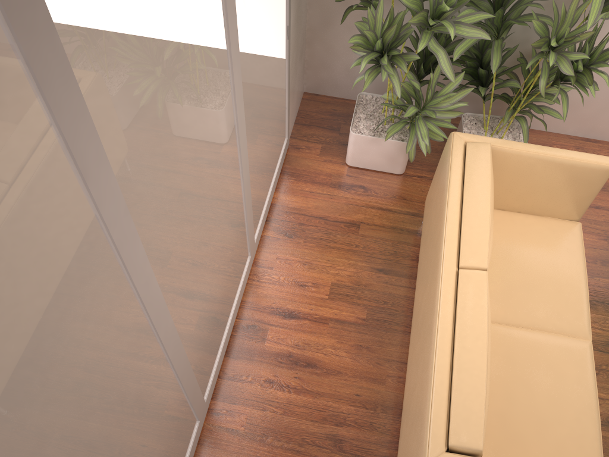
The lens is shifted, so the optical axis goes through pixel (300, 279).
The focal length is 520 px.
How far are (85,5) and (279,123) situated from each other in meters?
2.36

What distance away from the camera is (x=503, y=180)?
114 inches

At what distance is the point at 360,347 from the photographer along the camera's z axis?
3.00 meters

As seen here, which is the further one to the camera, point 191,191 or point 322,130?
point 322,130

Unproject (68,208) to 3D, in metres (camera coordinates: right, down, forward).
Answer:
(-0.48, -0.15, 1.09)

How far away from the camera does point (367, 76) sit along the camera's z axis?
2.90 m

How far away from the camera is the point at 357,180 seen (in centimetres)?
366

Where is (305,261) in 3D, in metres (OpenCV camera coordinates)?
(0.03, -0.11, 3.30)

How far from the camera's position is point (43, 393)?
113cm

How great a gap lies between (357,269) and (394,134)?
2.91ft

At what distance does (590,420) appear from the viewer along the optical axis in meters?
2.39

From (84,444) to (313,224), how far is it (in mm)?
2318

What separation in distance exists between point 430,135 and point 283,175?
3.35 ft

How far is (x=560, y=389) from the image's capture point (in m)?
2.46

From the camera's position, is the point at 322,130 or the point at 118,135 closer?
the point at 118,135

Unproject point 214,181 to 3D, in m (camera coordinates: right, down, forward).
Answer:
(-0.35, -0.39, 2.12)

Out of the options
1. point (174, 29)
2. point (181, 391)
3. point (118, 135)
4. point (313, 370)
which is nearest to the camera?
point (118, 135)

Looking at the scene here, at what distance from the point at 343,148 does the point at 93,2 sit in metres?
2.90

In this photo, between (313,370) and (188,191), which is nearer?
(188,191)

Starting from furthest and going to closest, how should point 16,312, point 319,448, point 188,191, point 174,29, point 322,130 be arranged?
point 322,130
point 319,448
point 188,191
point 174,29
point 16,312

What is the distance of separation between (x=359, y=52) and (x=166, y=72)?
1900 millimetres

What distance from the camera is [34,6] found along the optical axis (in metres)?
0.86

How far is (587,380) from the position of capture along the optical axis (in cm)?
249
